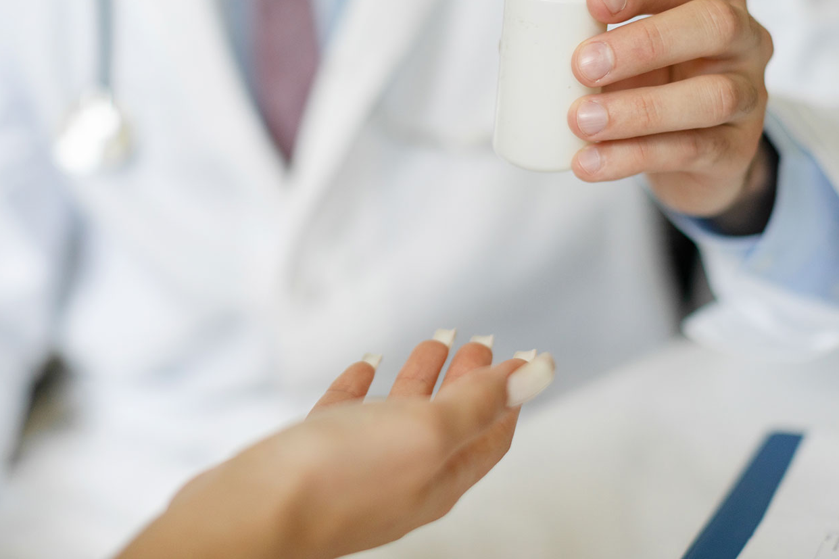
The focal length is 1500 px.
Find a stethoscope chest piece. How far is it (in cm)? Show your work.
Pixel: (94, 136)
Endpoints: (74, 175), (113, 99)
Size in pixels = √((113 − 74)² + (175 − 99)²) = 85 px
Real size ≈ 4.7 cm
Distance from the camera = focal length × real size ÷ size in pixels = 1500 × 4.7 ÷ 85 = 82.9 cm
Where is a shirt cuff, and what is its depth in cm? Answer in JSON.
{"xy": [792, 233], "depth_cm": 64.9}
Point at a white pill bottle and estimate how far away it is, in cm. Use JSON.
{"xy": [548, 28], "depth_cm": 51.0}
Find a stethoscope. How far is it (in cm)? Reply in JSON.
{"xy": [101, 105], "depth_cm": 82.7}
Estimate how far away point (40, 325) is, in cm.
89.4
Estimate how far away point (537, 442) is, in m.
0.684
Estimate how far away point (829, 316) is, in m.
0.674
